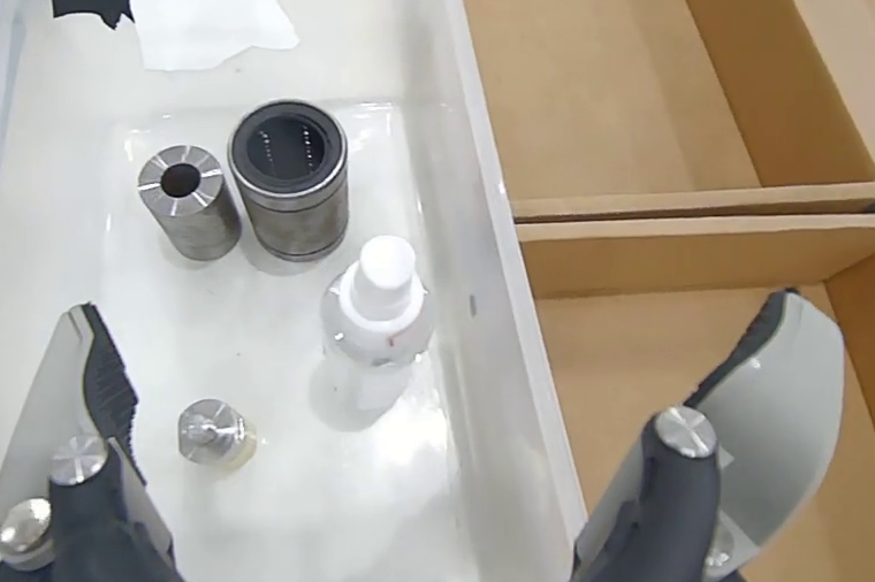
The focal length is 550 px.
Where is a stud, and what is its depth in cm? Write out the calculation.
Location: (212, 433)
Edges: (207, 467), (226, 402)
Span in pixels = sqrt((226 - 207)^2 + (467 - 402)^2) = 68 px
Physical span: about 2.6 cm
Distance = focal length * physical span / span in pixels = 550 * 2.6 / 68 = 21.0 cm
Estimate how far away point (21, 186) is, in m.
0.228
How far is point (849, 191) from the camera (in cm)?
25.3
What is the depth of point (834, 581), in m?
0.249
